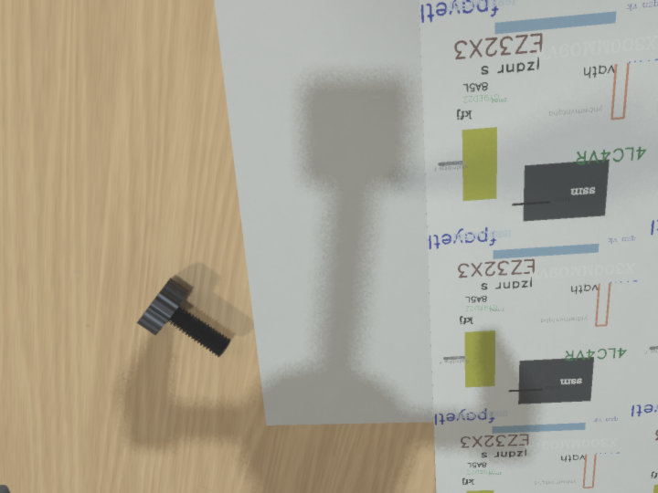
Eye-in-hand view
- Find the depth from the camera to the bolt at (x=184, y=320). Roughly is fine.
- That's 21 cm.
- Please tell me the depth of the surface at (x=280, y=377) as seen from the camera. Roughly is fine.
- I'd estimate 23 cm.
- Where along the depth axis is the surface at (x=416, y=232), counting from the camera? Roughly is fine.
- 20 cm from the camera.
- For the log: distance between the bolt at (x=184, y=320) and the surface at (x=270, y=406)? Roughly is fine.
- 5 cm or so.
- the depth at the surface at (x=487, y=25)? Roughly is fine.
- The depth is 18 cm.
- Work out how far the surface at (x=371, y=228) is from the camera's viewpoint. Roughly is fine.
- The depth is 20 cm.
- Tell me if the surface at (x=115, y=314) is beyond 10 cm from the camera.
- Yes.
